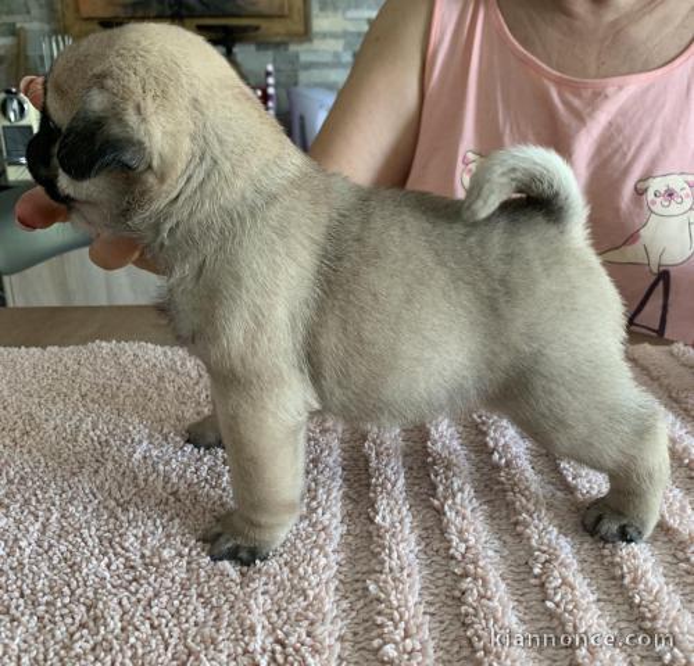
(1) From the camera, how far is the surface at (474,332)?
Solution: 40.5 cm
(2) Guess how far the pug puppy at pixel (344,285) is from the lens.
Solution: 40.2 cm
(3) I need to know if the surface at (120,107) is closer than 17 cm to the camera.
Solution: no
